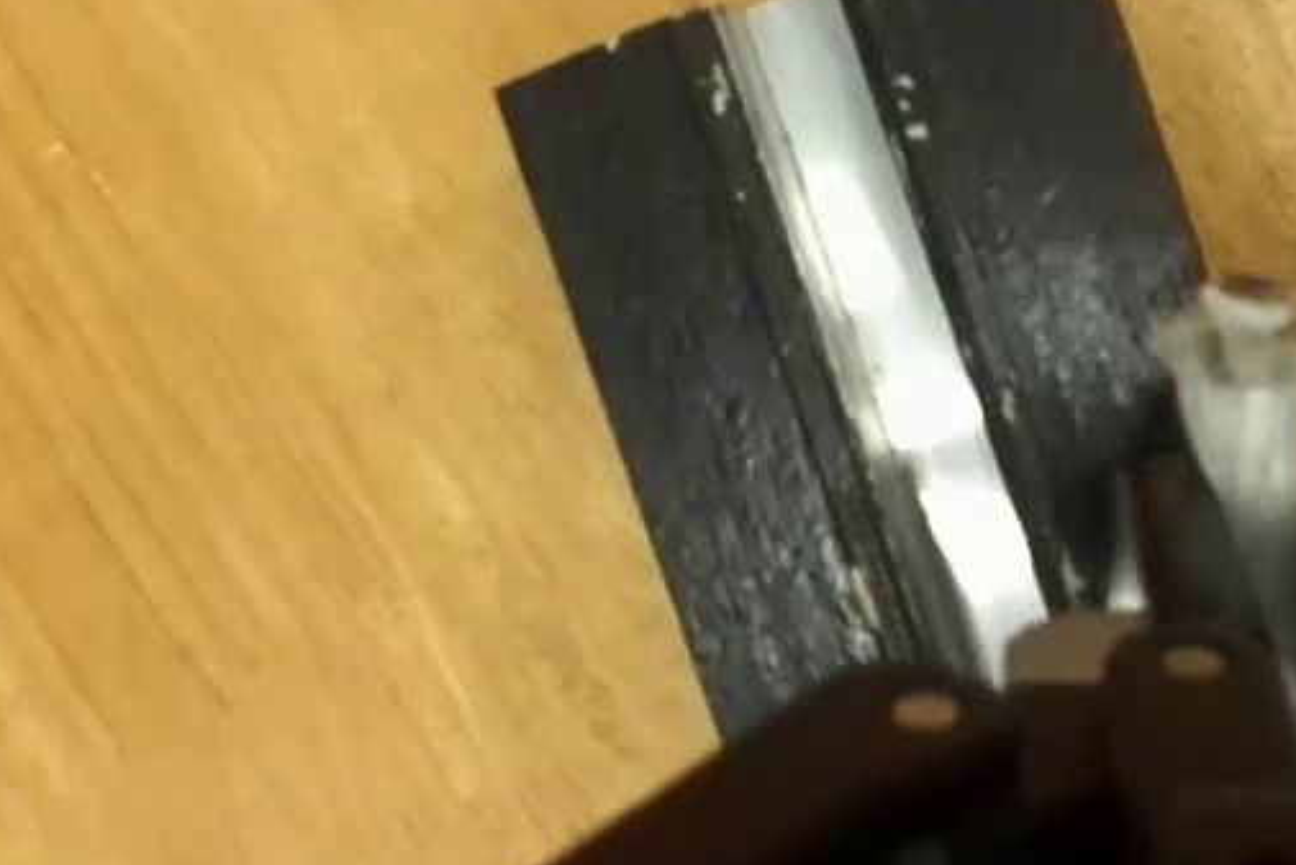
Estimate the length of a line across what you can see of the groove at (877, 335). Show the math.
Physical size: about 1.4 cm
Edge pixels: (826, 353), (948, 312)
Size in pixels = sqrt((948 - 826)^2 + (353 - 312)^2) = 129 px
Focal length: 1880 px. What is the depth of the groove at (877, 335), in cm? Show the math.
Distance from the camera = focal length * physical size / size in pixels = 1880 * 1.4 / 129 = 20.4 cm
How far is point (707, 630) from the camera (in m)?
0.211
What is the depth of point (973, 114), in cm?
20.1
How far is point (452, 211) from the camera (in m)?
0.272
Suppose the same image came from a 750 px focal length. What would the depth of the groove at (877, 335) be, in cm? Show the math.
Distance from the camera = focal length * physical size / size in pixels = 750 * 1.4 / 129 = 8.1 cm
